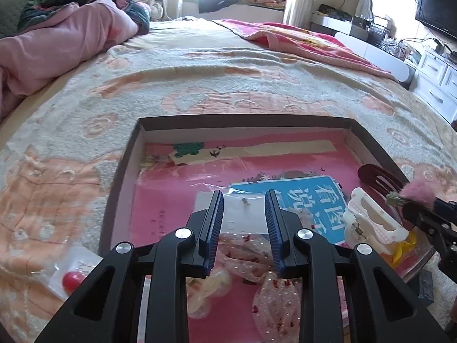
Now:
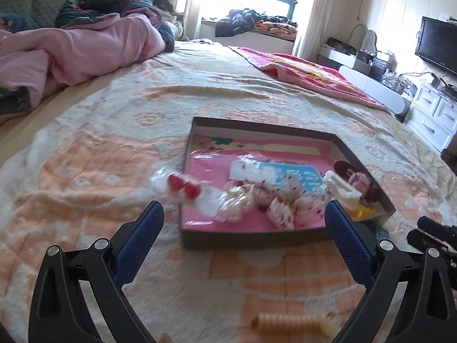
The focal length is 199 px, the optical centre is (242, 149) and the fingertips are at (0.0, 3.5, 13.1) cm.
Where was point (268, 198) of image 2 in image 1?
[257, 271]
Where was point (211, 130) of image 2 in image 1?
[170, 135]
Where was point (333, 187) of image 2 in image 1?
[367, 224]
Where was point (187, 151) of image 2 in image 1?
[123, 179]
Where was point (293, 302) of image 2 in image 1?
out of view
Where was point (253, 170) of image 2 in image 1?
[232, 209]
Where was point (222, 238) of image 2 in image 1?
out of view
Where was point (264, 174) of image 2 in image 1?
[251, 214]
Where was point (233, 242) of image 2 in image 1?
out of view
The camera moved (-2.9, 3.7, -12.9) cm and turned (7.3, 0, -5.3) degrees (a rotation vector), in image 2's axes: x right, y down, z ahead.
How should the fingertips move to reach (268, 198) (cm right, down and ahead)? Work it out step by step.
Same point in image 1: (257, 271)
Lens distortion: too large to triangulate
Depth by eye ≈ 23.0 cm
Right of the camera ≈ 3.1 cm
Down from the camera ≈ 5.9 cm
From the fingertips = (right, down, depth) - fingertips = (3.1, 5.9, 23.0) - (0.0, 3.5, 13.1) = (3.1, 2.4, 9.9) cm
Between the fingers? no
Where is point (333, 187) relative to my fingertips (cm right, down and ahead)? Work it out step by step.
Same point in image 1: (367, 224)
Lens distortion: too large to triangulate
Depth by eye ≈ 26.0 cm
Right of the camera ≈ 13.1 cm
Down from the camera ≈ 5.4 cm
From the fingertips = (right, down, depth) - fingertips = (13.1, 5.4, 26.0) - (0.0, 3.5, 13.1) = (13.1, 1.9, 12.9) cm
Between the fingers? no
